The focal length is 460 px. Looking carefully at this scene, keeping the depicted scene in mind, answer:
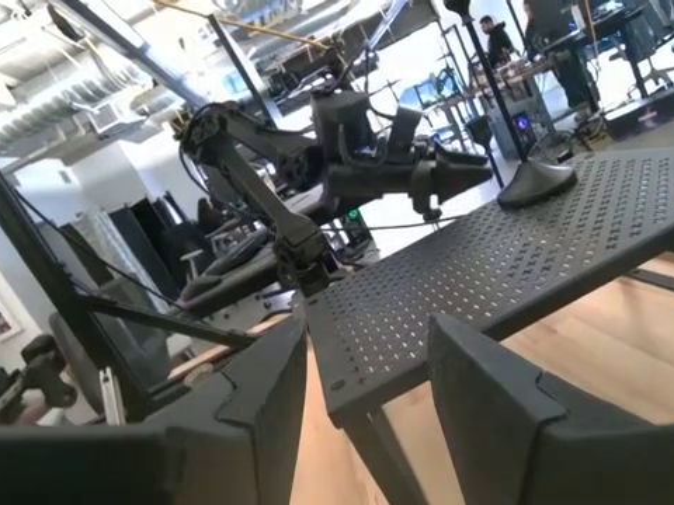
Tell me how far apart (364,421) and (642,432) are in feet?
0.70

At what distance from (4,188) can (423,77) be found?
14.673 feet

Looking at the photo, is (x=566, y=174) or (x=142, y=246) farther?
(x=142, y=246)

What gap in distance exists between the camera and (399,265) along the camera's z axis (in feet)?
1.31

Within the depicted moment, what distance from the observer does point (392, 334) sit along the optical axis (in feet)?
0.94

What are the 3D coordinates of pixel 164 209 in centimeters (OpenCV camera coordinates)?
(-183.5, -45.6, 484.0)

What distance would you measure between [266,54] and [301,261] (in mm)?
3811

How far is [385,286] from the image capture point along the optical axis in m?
0.37

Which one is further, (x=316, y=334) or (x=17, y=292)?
(x=17, y=292)

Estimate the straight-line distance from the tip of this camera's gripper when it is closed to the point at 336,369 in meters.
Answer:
0.17

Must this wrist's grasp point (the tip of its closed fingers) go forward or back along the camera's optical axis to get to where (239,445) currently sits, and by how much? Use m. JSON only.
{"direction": "back", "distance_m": 0.056}

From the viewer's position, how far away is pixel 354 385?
252mm

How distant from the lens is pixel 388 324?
0.30 metres

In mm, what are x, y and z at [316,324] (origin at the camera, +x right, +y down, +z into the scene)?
(-16, 57, 358)

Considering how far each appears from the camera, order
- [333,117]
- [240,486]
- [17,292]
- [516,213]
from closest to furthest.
[240,486] < [516,213] < [333,117] < [17,292]

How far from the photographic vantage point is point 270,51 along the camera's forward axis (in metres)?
4.06

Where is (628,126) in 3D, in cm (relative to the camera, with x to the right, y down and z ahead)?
(238.8, -102.9, 375.6)

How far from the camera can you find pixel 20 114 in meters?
3.68

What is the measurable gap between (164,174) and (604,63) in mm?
4434

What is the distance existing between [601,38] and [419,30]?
1.63 metres

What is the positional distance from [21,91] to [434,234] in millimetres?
4385

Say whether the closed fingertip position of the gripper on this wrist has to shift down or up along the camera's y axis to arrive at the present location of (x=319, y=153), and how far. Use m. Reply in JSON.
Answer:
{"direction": "up", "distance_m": 0.147}

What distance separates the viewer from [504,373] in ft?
0.24

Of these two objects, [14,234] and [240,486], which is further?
[14,234]

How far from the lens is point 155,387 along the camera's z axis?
0.81 meters

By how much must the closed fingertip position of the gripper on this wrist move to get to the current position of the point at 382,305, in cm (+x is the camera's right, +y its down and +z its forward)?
(2.5, 2.0, 22.8)

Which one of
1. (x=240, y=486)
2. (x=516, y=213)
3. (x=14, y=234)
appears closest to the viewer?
(x=240, y=486)
